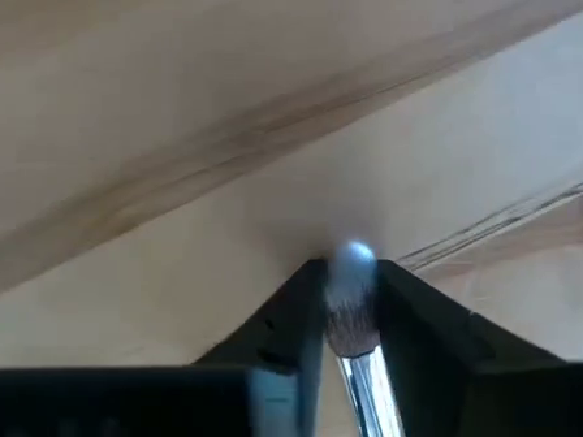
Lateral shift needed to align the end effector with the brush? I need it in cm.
0.2cm to the left
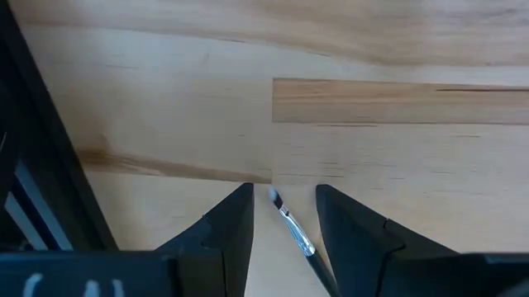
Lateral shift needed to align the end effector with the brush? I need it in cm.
0.9cm to the right
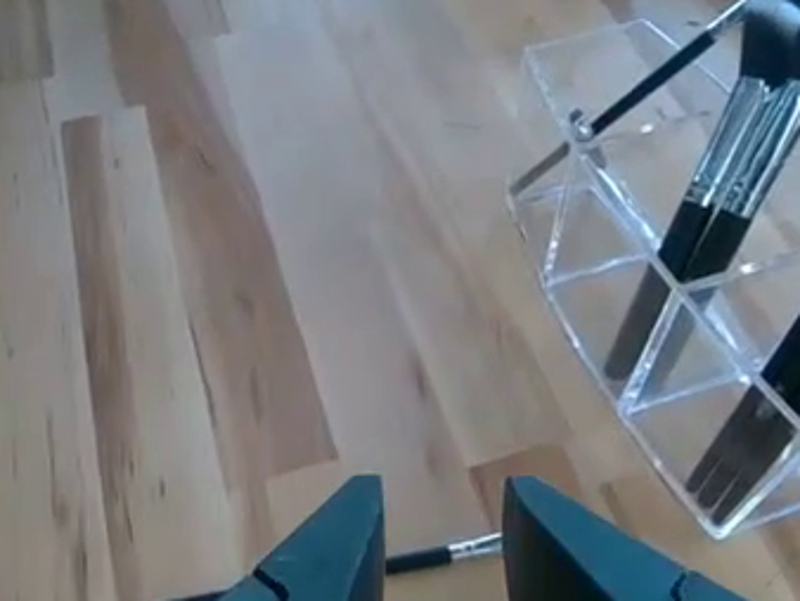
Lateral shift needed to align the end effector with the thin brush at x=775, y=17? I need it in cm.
11.8cm to the right
